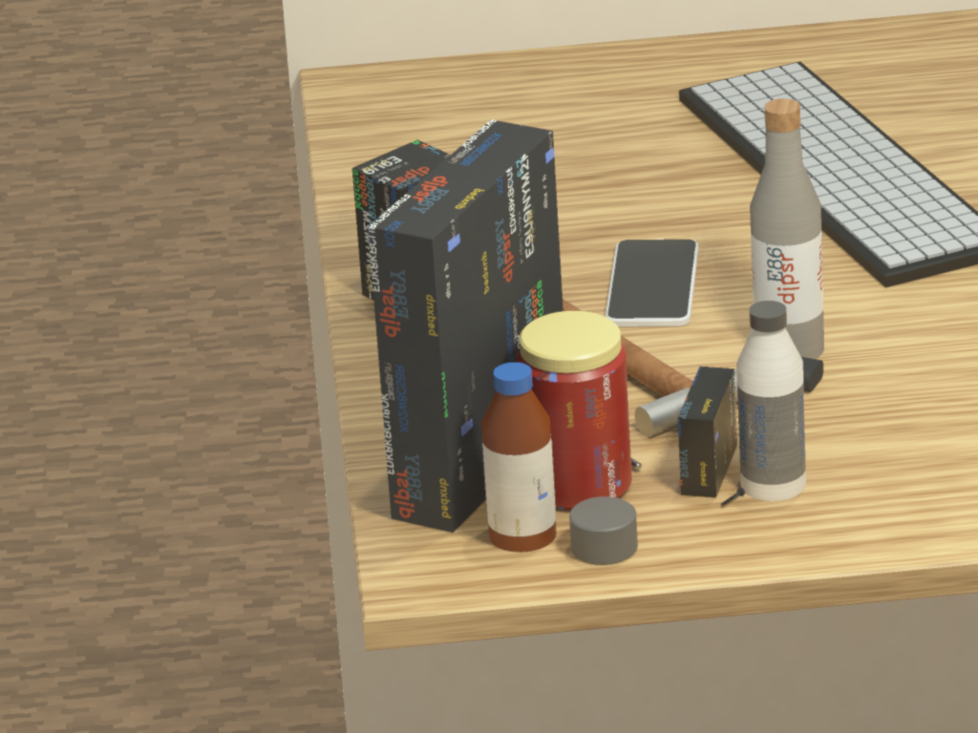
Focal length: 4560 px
[INFO] the bottle at (x=518, y=464) camera distance: 3.6 metres
[INFO] closer to camera (the surface at (x=345, y=559) vs the surface at (x=603, y=440)): the surface at (x=603, y=440)
[INFO] straight-line distance the surface at (x=441, y=198) to the surface at (x=407, y=566): 0.3 metres
[INFO] direct distance the jar at (x=582, y=402)–the surface at (x=617, y=536): 0.1 metres
[INFO] dist the bottle at (x=518, y=464) to the surface at (x=345, y=559): 1.2 metres
[INFO] the surface at (x=407, y=566) distance to camera: 3.6 metres
[INFO] real distance the surface at (x=411, y=394) to the surface at (x=520, y=424): 0.1 metres
[INFO] the jar at (x=582, y=402) camera range: 3.6 metres
